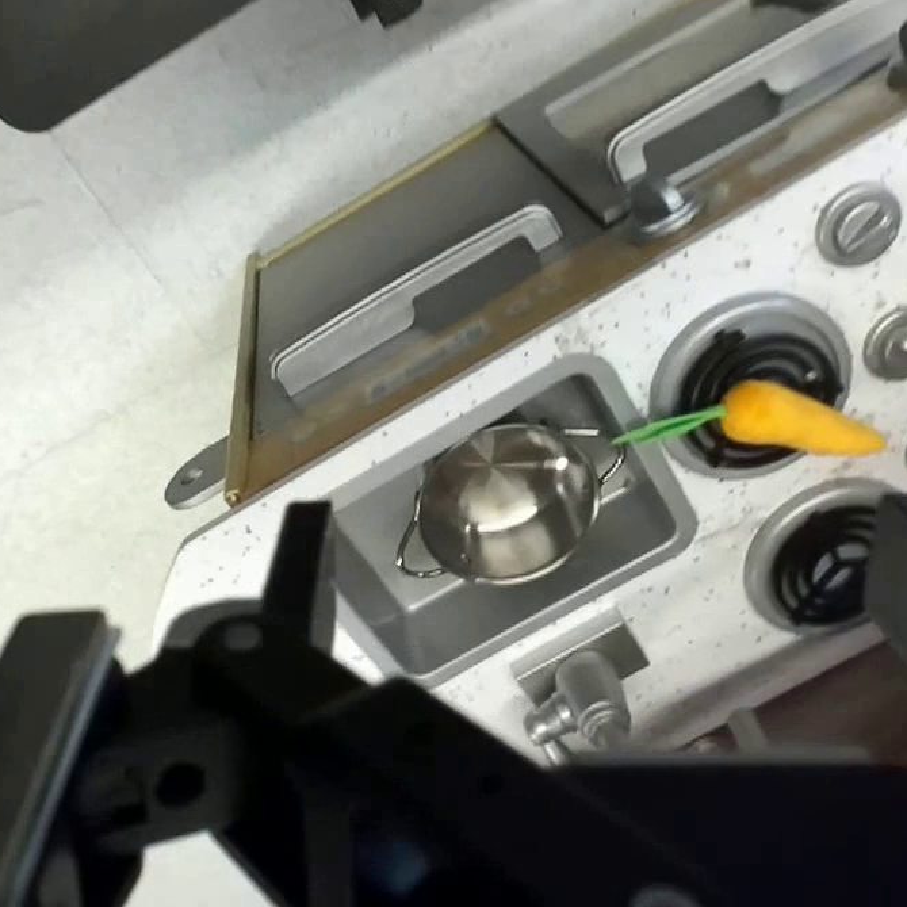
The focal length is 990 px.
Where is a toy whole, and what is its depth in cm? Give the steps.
Position in the image: (793, 421)
Edges: (749, 446), (752, 380)
Size in the image = sqrt((752 - 749)**2 + (446 - 380)**2) = 66 px
Real size ~ 4.3 cm
Distance from the camera = focal length * real size / size in the image = 990 * 4.3 / 66 = 64.5 cm
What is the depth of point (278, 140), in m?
1.167
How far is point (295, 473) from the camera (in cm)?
66.2
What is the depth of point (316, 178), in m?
1.192
